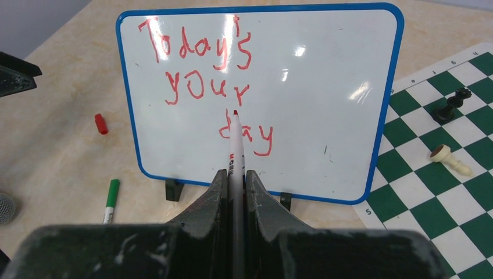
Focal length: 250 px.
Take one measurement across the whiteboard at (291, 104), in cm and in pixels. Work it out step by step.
Real span ~ 29.7 cm
Edges: (129, 108), (388, 103)
Span in the image = sqrt((388 - 129)**2 + (108 - 103)**2) = 259 px
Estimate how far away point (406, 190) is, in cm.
31.0
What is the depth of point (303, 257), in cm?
3.2
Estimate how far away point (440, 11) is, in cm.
44.4
